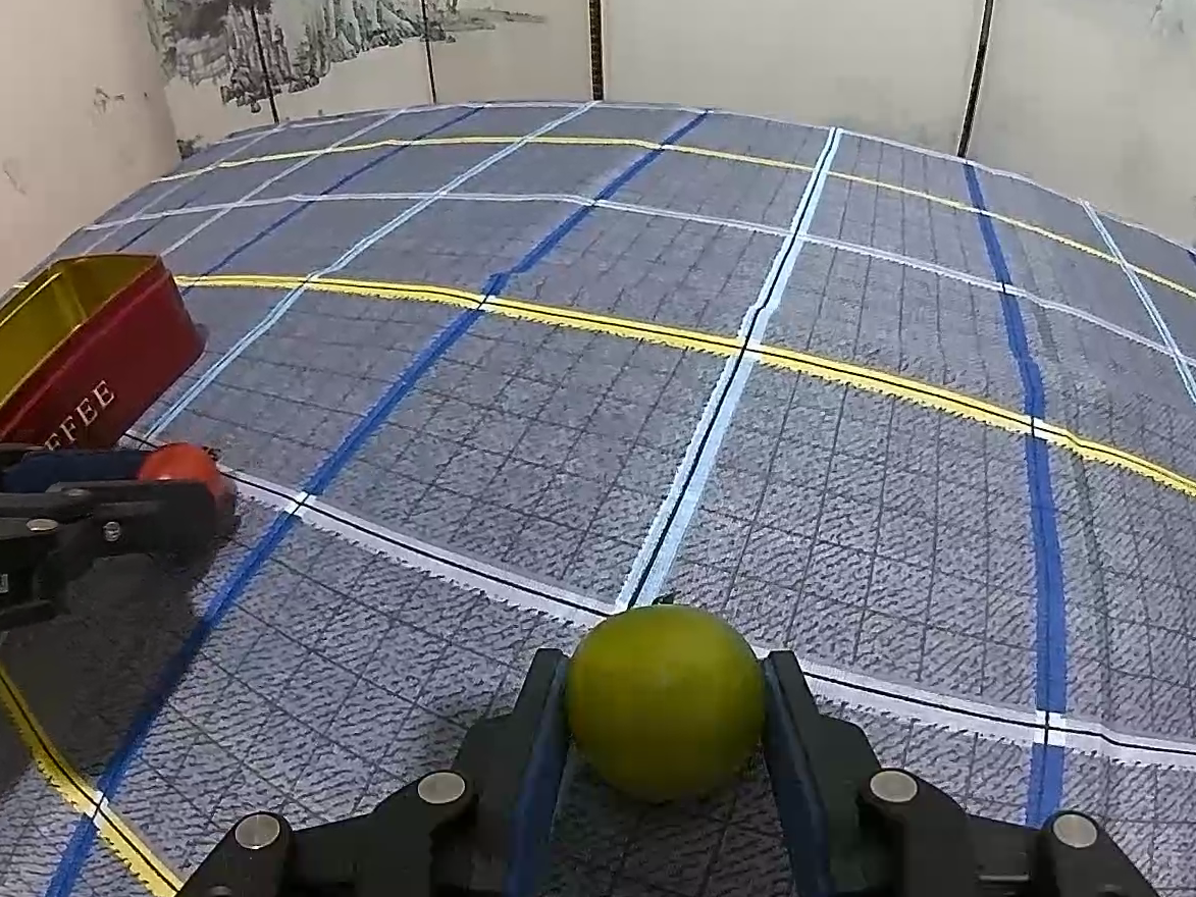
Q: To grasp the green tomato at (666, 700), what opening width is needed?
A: 3.4 cm.
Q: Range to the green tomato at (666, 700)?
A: 9.8 cm.
